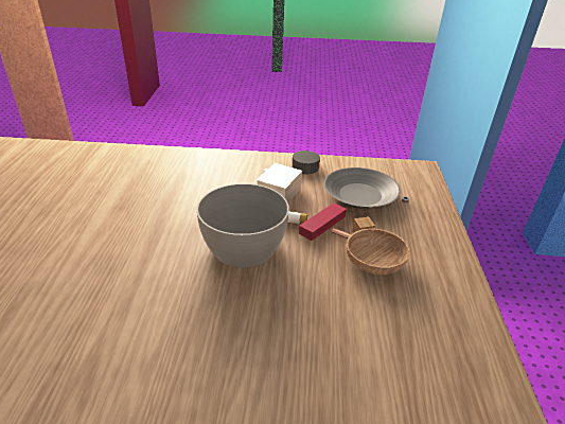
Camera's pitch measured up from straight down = 56 deg
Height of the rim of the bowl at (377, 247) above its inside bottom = 23 mm
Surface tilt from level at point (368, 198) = 1 deg
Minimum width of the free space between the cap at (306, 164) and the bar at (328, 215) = 135 mm
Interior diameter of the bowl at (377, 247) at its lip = 90 mm
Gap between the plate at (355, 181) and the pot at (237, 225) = 131 mm
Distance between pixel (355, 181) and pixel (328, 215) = 152 mm
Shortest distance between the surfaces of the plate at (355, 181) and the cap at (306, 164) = 45 mm
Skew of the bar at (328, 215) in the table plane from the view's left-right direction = 49 deg
